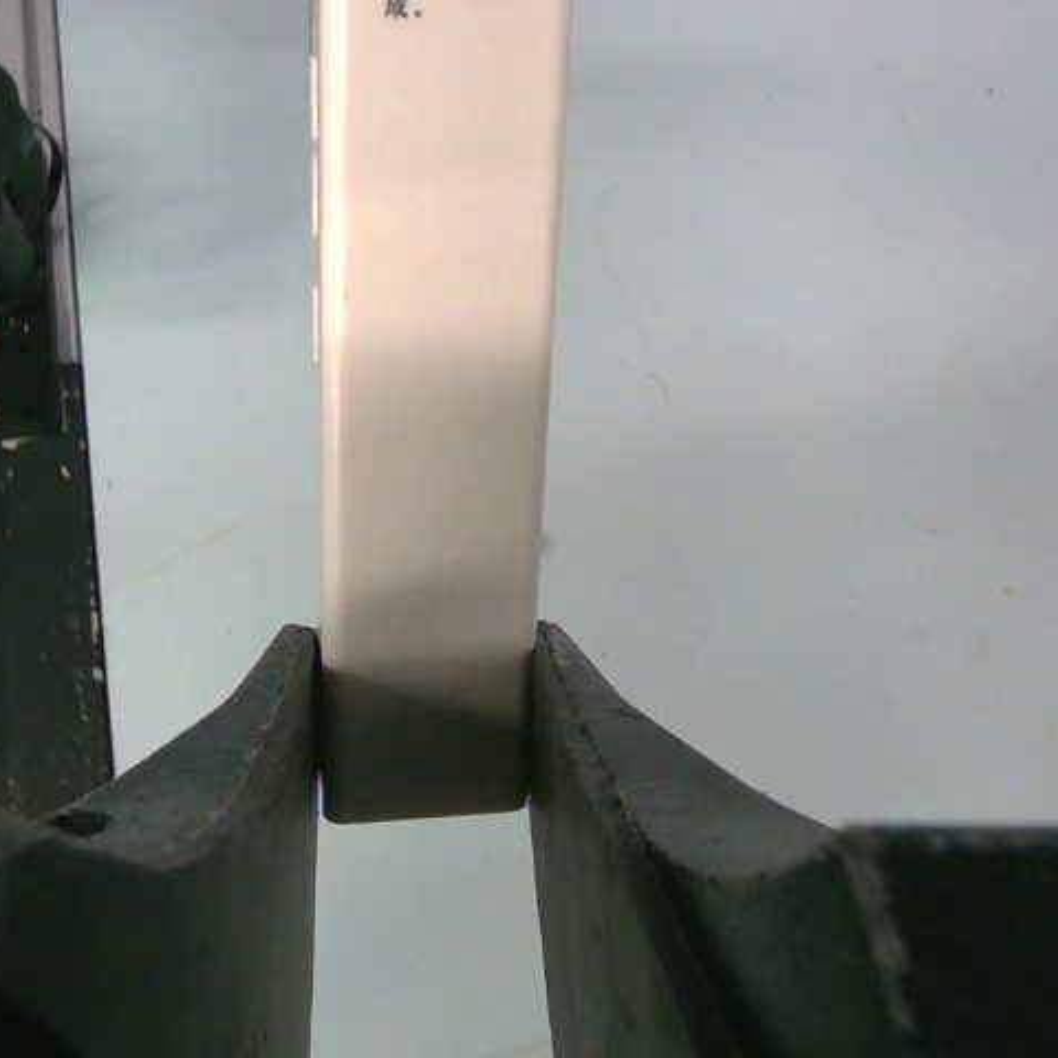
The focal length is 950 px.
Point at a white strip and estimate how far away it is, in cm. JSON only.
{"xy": [441, 78], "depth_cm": 10.5}
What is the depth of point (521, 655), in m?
0.125
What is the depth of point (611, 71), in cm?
61.5
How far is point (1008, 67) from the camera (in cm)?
63.8
